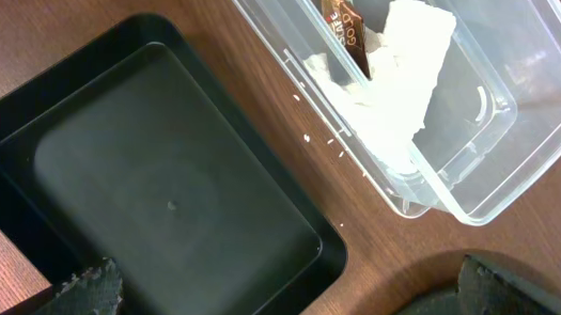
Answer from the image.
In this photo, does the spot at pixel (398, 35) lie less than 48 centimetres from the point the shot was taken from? Yes
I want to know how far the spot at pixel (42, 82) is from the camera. 26.4 centimetres
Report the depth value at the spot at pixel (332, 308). 33.7 centimetres
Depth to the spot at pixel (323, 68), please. 31.4 centimetres
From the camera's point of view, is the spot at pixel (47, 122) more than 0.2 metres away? Yes
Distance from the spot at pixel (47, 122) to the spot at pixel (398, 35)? 32.4 centimetres
